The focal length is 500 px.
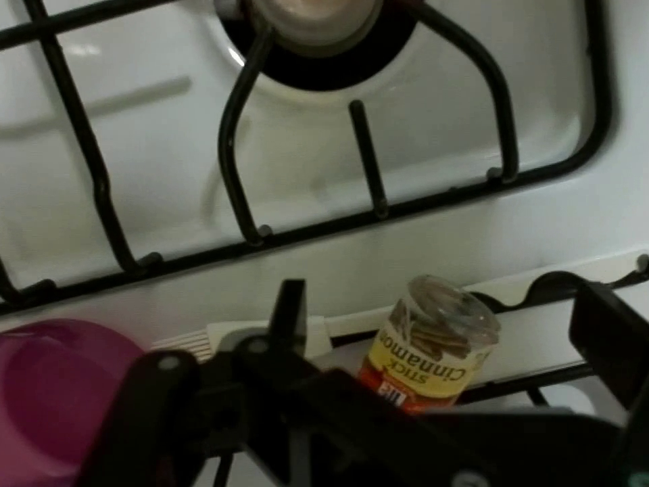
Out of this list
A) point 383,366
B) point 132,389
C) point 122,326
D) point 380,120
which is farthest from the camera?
point 122,326

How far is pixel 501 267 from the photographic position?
0.833 ft

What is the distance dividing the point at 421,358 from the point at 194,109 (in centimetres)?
16.4

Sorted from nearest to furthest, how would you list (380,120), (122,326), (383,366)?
1. (383,366)
2. (380,120)
3. (122,326)

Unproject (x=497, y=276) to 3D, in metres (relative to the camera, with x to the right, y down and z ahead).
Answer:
(0.090, 0.017, 0.255)

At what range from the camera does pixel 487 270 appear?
0.255 m

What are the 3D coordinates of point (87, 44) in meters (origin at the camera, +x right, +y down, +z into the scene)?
(-0.115, -0.096, 0.247)

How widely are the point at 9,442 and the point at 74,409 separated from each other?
34mm

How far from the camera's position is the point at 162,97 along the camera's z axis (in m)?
0.252

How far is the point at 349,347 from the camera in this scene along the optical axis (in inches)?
10.56

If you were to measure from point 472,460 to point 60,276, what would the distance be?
26.4 cm

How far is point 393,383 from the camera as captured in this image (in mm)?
224

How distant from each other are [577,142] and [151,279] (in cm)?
23.1

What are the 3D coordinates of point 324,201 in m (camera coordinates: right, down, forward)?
(0.000, -0.022, 0.260)

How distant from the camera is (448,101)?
246 millimetres

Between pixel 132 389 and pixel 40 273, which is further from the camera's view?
pixel 40 273

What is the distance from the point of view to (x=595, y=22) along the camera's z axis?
0.731 feet

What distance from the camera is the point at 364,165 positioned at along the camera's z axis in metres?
0.247

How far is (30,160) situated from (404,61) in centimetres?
19.8

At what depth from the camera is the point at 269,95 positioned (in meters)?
0.251

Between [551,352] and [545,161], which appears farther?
[551,352]
